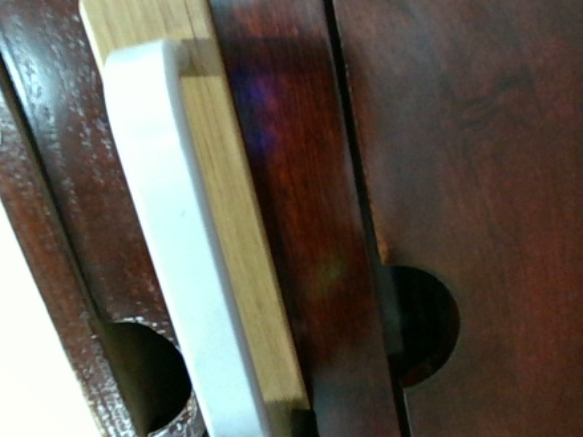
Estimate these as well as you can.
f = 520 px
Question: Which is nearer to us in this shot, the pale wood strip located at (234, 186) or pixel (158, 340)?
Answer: The pale wood strip located at (234, 186)

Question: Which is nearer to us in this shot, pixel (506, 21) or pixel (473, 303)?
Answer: Pixel (506, 21)

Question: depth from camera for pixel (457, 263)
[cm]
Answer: 14.6 cm

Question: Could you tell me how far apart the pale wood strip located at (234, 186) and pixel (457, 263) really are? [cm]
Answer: 6.7 cm

